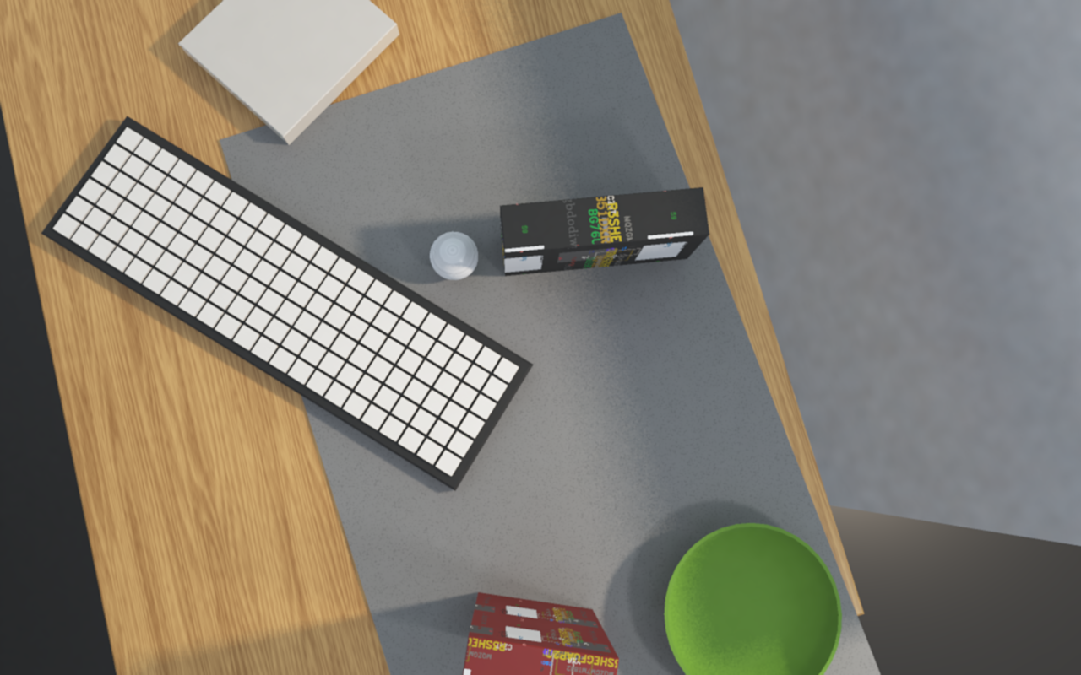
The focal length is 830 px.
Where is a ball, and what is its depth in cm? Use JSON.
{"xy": [453, 256], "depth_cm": 71.7}
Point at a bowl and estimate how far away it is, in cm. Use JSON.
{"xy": [752, 605], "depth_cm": 72.2}
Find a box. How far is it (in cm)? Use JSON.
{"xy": [536, 639], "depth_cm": 56.5}
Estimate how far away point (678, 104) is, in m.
0.79
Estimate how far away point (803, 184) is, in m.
1.17
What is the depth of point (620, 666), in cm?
71.5
